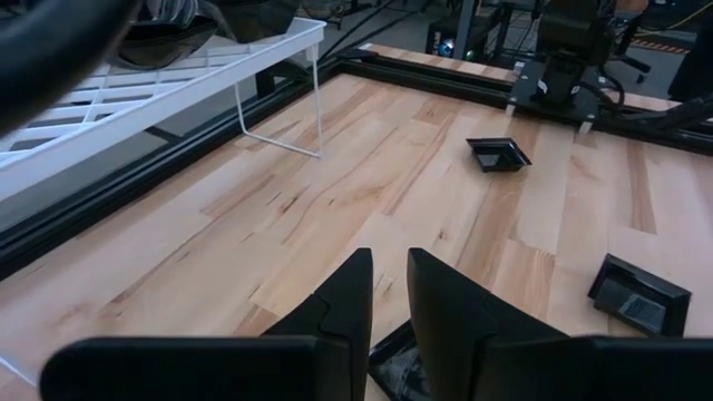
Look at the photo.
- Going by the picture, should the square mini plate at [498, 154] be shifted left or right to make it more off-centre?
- right
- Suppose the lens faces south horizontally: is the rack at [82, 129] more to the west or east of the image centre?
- east
